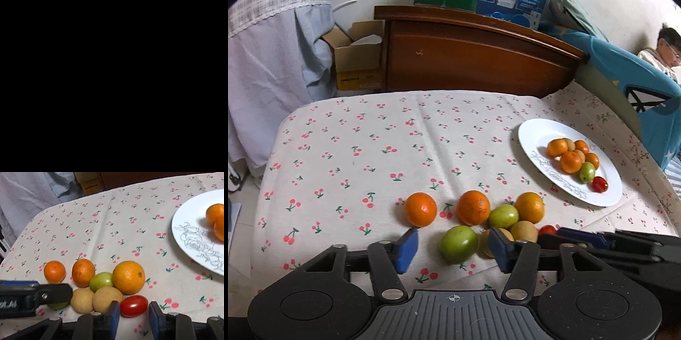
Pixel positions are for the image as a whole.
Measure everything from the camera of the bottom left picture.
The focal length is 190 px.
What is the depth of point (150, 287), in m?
0.195
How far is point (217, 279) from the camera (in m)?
0.177
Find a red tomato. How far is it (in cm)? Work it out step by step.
Pixel: (133, 305)
Edge pixels: (130, 296), (137, 316)
Span in the image = √((137 − 130)² + (316 − 296)²) = 21 px
Physical span ≈ 1.9 cm
Depth = focal length × physical span / span in the image = 190 × 1.9 / 21 = 17.2 cm
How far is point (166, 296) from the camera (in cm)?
18.2
